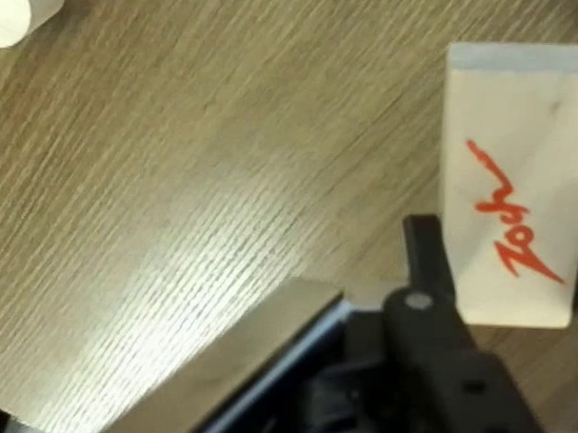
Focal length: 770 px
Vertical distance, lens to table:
10.3 inches
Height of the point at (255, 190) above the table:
0.0 inches
